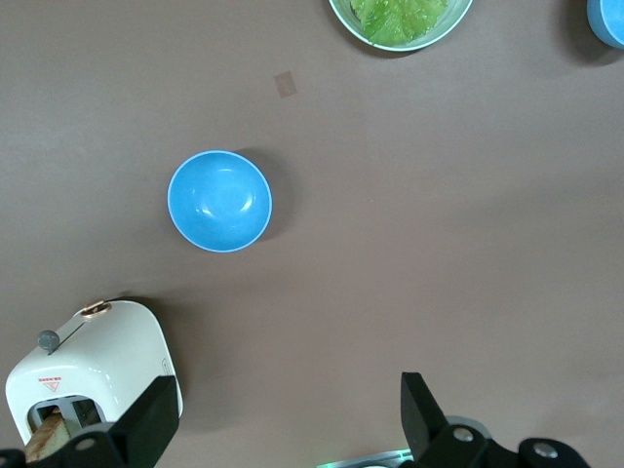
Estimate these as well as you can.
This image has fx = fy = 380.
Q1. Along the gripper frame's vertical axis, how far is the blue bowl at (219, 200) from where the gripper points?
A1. Up: 8.3 cm

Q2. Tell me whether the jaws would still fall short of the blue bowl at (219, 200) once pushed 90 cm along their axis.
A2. Nope

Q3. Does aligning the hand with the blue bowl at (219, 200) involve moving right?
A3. Nope

